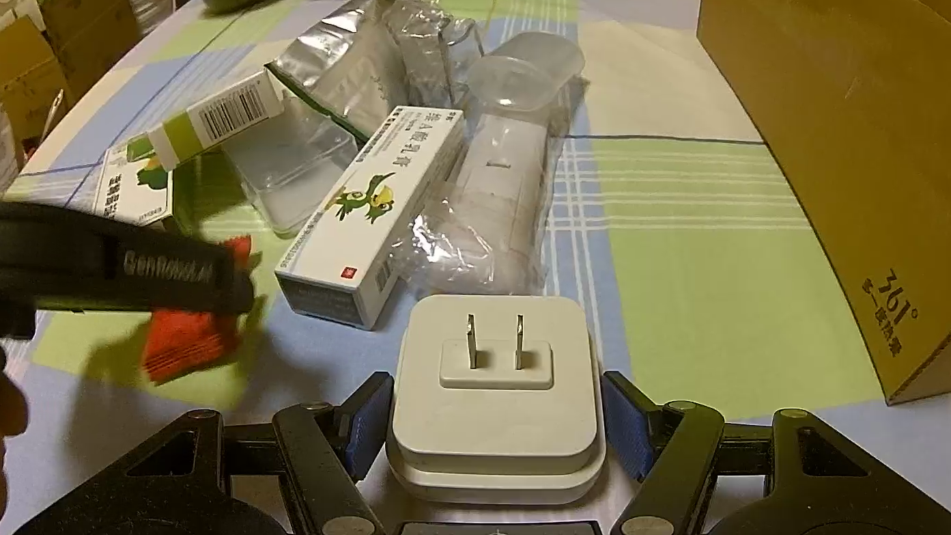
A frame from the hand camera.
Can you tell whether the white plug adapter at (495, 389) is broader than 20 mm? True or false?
True.
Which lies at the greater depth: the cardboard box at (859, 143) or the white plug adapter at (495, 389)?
The cardboard box sits farther back.
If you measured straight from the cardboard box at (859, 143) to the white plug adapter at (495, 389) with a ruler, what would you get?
They're about 7 in apart.
